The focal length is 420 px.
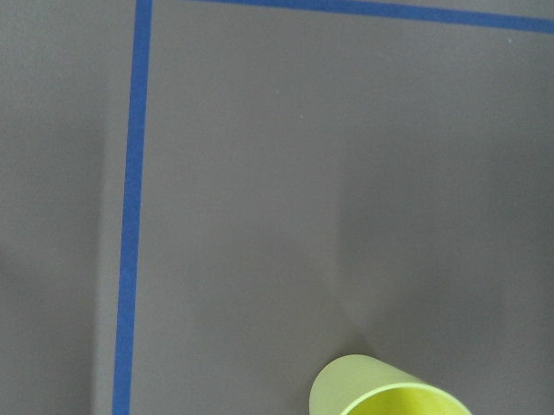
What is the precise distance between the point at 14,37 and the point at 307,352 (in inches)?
10.36

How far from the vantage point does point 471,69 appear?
28.2 cm

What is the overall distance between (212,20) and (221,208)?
120mm

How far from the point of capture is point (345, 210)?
0.27 metres

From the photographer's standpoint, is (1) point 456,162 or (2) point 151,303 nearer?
(2) point 151,303

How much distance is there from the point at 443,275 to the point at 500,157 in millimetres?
89

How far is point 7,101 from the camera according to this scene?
255 mm

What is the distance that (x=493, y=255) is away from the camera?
275 millimetres

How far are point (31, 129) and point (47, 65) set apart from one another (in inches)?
1.58

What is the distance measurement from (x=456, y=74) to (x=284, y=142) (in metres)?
0.12

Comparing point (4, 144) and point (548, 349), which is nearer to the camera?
point (4, 144)

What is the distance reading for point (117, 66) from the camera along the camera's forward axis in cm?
26.1

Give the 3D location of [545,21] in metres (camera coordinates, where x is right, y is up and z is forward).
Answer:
(0.186, 0.129, 0.289)

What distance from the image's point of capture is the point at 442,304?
27.0cm

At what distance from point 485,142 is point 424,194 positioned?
2.18 inches

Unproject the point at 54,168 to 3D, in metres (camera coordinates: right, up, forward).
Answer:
(-0.134, 0.024, 0.255)

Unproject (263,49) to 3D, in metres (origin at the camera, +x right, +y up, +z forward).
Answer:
(-0.009, 0.101, 0.270)

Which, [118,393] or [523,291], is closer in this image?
[118,393]

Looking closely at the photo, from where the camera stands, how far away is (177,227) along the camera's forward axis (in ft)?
0.85

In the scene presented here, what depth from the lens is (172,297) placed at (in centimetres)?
25.6

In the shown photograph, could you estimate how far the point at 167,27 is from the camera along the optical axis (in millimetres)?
266
